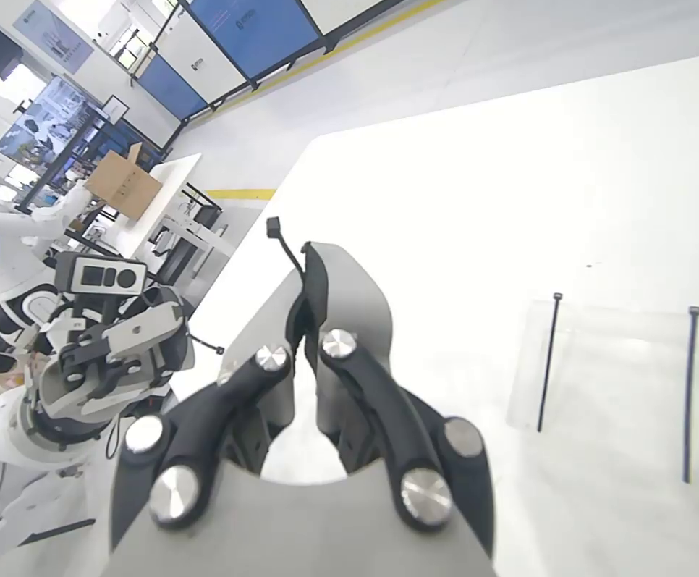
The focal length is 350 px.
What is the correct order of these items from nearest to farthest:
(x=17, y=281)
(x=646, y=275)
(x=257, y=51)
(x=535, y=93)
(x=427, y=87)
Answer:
(x=646, y=275)
(x=535, y=93)
(x=17, y=281)
(x=427, y=87)
(x=257, y=51)

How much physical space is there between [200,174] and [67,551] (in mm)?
2849

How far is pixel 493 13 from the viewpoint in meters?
1.57

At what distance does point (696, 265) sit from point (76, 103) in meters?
5.47

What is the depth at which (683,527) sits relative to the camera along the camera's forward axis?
20.3cm

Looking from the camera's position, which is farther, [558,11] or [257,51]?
[257,51]

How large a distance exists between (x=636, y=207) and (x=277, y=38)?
3.37 m

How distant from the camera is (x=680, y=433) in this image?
0.22 metres

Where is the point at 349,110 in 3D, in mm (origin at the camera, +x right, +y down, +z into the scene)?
(0, -1072, 1920)

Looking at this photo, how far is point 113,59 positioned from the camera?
3.76m

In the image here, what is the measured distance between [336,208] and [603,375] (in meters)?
0.38

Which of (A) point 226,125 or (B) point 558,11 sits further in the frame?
(A) point 226,125

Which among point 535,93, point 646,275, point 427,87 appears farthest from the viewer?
point 427,87

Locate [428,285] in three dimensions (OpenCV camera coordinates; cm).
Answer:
(8.4, -0.4, 36.3)

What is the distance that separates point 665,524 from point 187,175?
60.92 inches

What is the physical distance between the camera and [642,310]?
257mm

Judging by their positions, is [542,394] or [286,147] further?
[286,147]

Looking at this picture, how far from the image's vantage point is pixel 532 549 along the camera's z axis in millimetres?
229

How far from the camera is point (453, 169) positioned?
1.377 ft

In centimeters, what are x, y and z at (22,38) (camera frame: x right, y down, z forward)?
(-391.5, -300.9, 327.3)

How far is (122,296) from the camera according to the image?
0.841 ft

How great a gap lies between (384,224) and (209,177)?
2844 millimetres

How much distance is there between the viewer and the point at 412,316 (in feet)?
1.17
